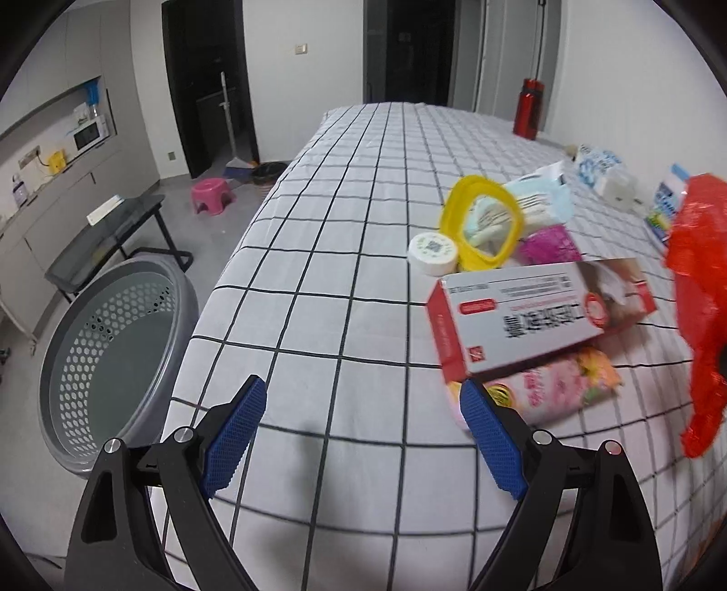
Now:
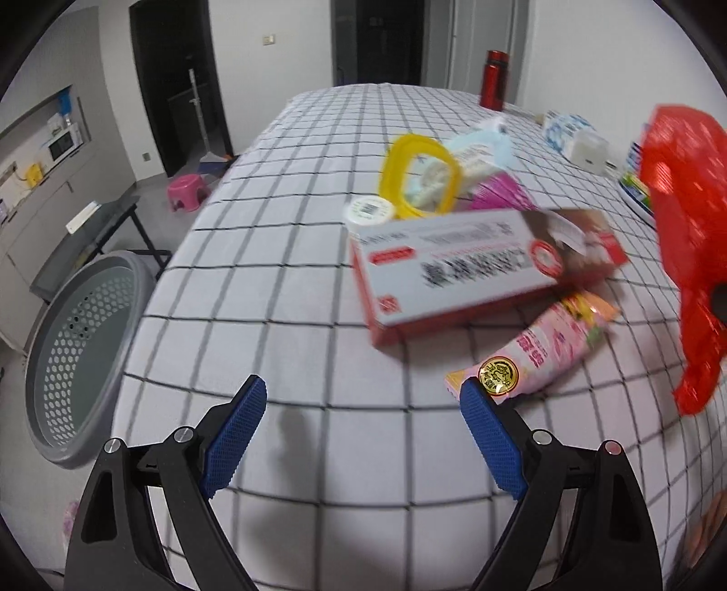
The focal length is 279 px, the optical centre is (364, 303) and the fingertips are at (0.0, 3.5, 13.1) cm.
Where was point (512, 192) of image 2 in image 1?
[561, 238]
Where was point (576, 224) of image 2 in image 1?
[618, 275]
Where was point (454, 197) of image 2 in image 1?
[514, 242]
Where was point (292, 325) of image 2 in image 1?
[365, 363]
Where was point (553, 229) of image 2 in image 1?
[601, 281]
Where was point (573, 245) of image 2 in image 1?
[616, 297]
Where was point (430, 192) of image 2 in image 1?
[488, 232]
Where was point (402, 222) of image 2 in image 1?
[483, 272]
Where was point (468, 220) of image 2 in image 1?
[536, 273]
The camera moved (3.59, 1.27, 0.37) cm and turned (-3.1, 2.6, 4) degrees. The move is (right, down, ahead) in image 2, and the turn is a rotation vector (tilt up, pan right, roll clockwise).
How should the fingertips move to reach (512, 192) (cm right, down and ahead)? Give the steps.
In image 1: (561, 238)
Lens distortion: too large to triangulate
Depth by eye ~ 19.8 cm
Right of the camera ~ 12.5 cm
Down from the camera ~ -9.4 cm
From the fingertips = (right, down, depth) - fingertips = (12.5, -9.4, 19.8) - (0.0, 3.5, 13.1) = (12.5, -12.9, 6.7) cm
Between the fingers? no
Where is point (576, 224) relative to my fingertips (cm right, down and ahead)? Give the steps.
In image 1: (618, 275)
Lens distortion: too large to triangulate
Depth by eye ~ 14.7 cm
Right of the camera ~ 14.9 cm
Down from the camera ~ -5.5 cm
From the fingertips = (right, down, depth) - fingertips = (14.9, -5.5, 14.7) - (0.0, 3.5, 13.1) = (14.9, -9.0, 1.6) cm
Between the fingers? no
